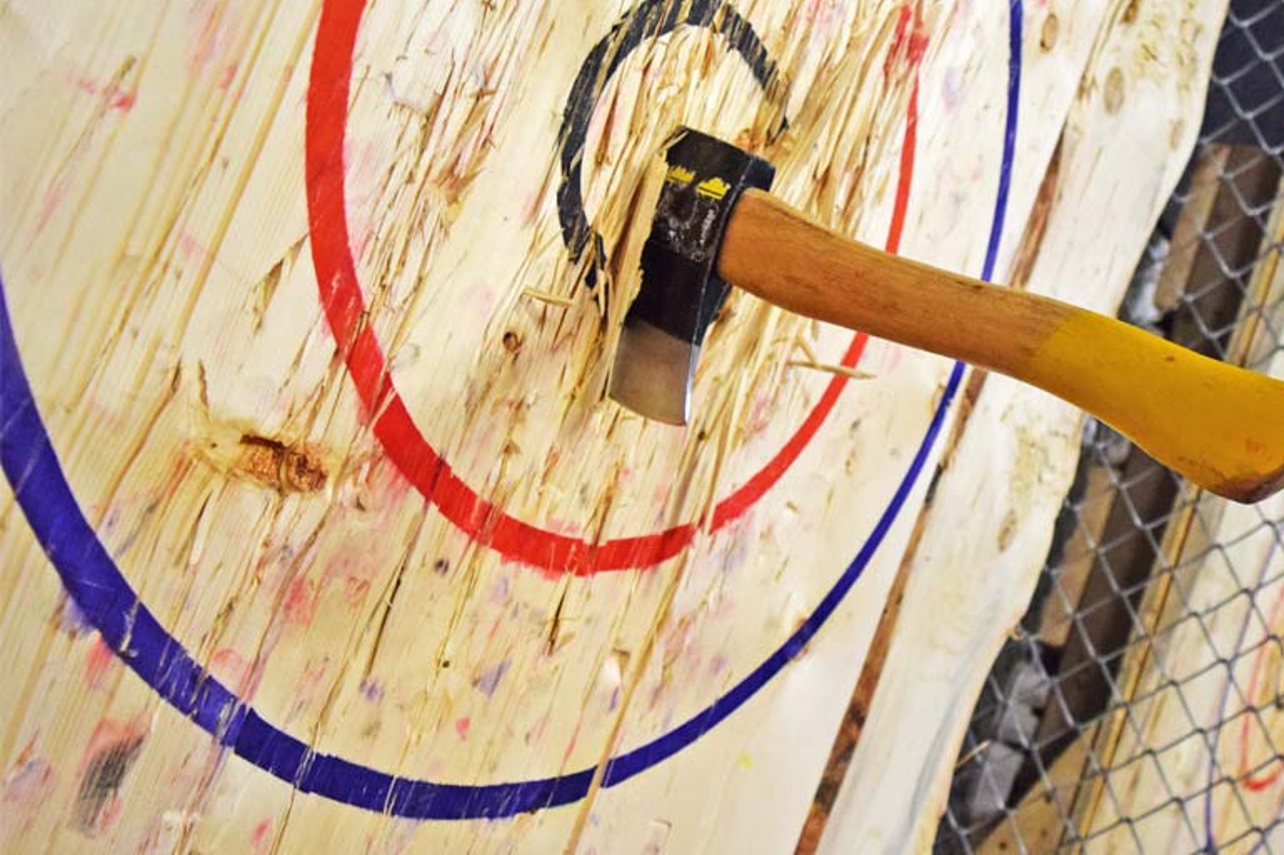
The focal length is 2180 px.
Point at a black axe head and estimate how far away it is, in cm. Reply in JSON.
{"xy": [681, 274], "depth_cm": 111.5}
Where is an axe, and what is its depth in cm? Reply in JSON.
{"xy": [944, 319], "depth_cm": 106.4}
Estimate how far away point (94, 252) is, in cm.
92.7
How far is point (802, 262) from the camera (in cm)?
108.5
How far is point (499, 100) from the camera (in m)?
1.074
